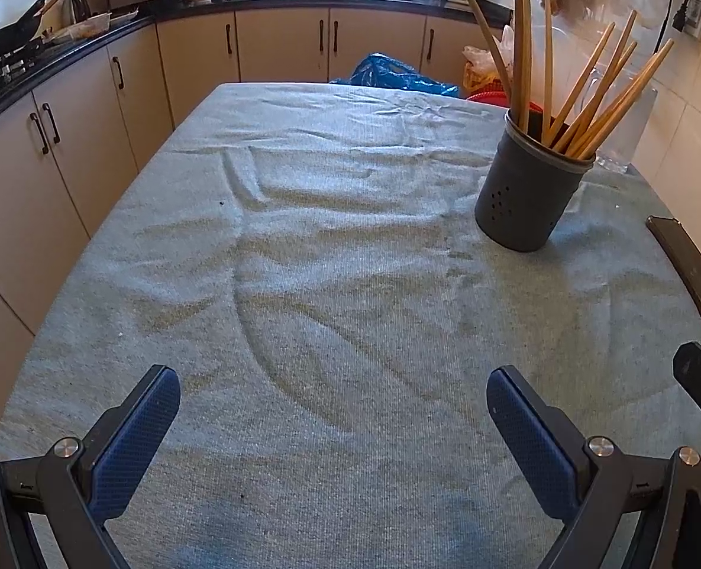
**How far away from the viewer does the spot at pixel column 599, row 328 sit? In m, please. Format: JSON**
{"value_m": 0.242}

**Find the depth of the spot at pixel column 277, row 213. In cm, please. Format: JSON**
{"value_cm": 29.6}

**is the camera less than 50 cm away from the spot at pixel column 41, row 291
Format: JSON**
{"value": false}

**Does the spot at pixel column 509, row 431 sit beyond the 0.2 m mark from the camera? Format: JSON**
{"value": false}

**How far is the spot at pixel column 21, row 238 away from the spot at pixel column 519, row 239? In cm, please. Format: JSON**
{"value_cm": 104.5}

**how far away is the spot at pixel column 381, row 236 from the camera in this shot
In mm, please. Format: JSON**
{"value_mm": 287}

